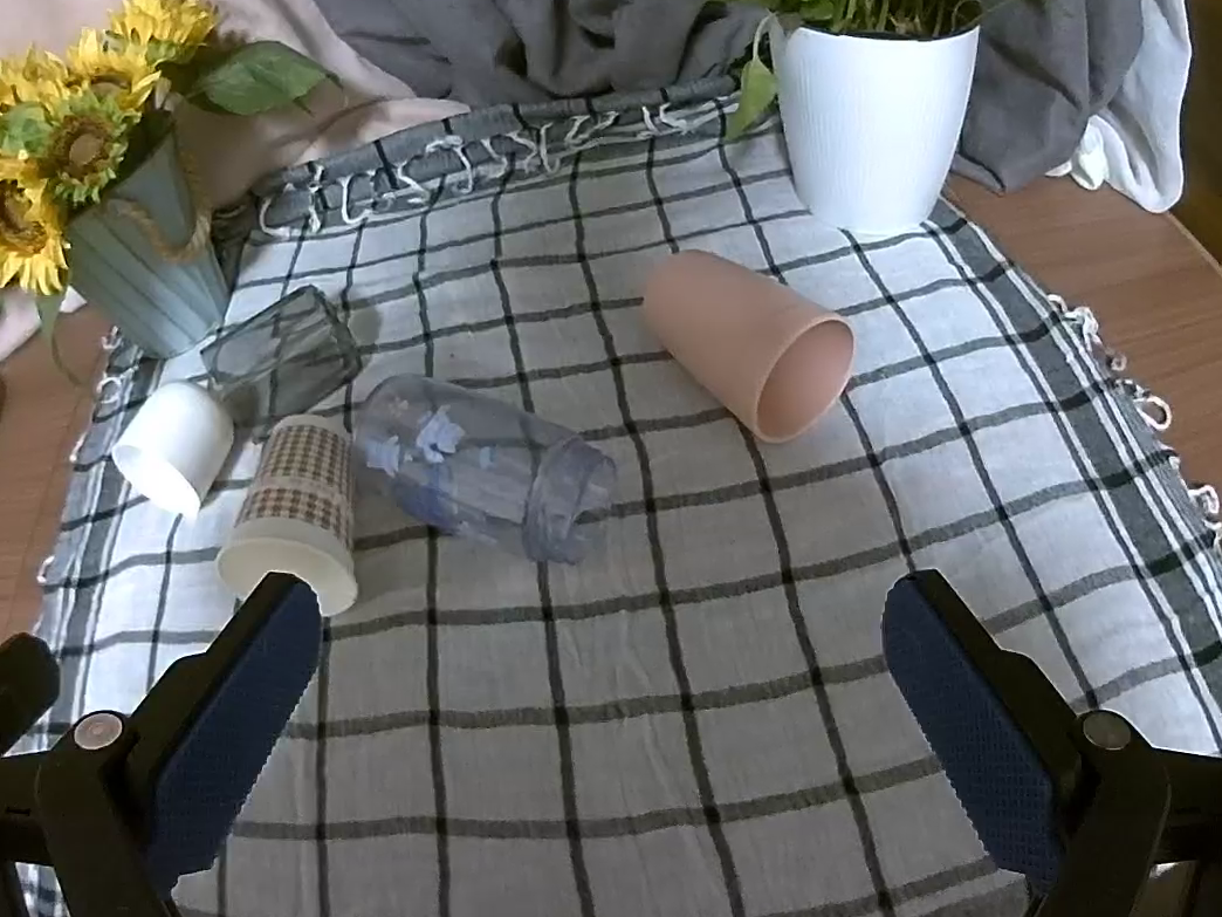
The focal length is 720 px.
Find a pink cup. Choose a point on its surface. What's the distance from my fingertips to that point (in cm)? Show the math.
Where the fingertips would meet: at (606, 574), depth ≈ 12.9 cm
Pink cup: at (749, 344), depth ≈ 34.7 cm
Forward = object depth - fingertip depth = 34.7 - 12.9 = 21.8 cm
Right of the fingertips ≈ 7.2 cm
Down from the fingertips ≈ -5.1 cm
Total distance = sqrt(forward^2 + right^2 + down^2) = sqrt(21.8^2 + 7.2^2 + (-5.1)^2) = 23.5 cm
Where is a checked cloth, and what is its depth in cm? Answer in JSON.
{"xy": [650, 743], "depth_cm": 28.6}
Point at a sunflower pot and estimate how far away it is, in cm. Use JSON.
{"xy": [152, 268], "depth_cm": 46.7}
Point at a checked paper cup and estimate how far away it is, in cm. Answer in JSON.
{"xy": [295, 514], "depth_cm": 32.3}
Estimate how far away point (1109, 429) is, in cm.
33.8
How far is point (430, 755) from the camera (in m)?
0.294
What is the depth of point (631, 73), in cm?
56.6
